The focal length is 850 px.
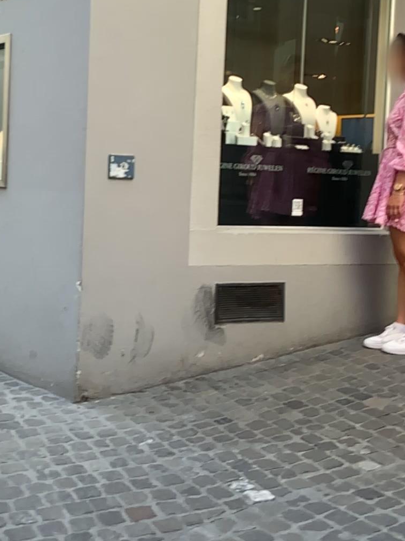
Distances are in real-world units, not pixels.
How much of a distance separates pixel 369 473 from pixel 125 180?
1.78 m

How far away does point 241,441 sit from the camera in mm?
3697

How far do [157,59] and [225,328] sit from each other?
4.80 ft

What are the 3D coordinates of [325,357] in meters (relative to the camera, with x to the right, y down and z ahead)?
(0.68, 0.47, 4.82)

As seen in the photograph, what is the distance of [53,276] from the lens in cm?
427

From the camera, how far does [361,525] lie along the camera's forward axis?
9.62 feet

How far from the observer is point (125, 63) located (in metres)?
4.11

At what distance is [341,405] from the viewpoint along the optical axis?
4088 mm

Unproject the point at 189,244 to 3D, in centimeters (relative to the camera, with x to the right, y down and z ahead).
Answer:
(-7, -14, 443)

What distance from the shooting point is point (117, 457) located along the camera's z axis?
350 cm

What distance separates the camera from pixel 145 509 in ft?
10.00

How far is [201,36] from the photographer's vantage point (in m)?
4.32

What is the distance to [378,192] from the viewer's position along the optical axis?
470 cm

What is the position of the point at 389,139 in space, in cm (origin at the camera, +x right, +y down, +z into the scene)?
(101, -71, 466)
